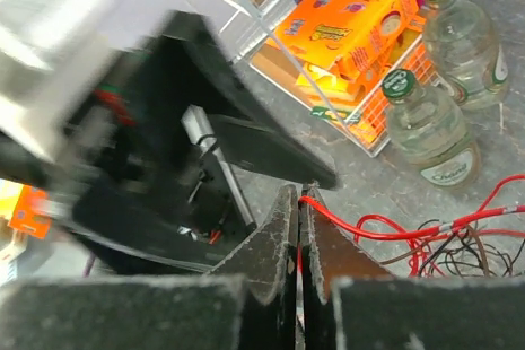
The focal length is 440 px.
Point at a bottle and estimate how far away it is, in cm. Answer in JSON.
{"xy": [428, 130], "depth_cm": 36.4}
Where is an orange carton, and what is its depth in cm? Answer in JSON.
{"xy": [350, 18], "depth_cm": 42.8}
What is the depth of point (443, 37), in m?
0.39
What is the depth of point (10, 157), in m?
0.21
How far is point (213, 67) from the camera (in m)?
0.21
